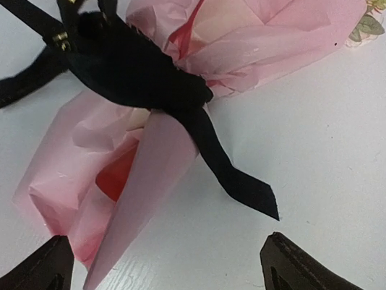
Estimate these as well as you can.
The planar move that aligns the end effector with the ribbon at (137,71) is 1.9 cm to the left and 5.3 cm up.
